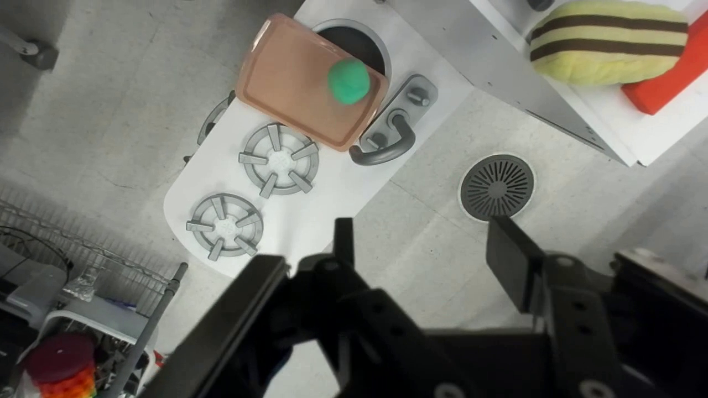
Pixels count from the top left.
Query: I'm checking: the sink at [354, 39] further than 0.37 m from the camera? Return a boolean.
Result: True
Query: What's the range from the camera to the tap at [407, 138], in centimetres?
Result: ~57.2 cm
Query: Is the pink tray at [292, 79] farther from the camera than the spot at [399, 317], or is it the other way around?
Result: The pink tray at [292, 79]
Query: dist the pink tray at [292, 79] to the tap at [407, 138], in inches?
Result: ~9.2 in
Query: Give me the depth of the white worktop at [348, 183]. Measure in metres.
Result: ~0.756 m
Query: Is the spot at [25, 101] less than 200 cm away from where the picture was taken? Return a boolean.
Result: True
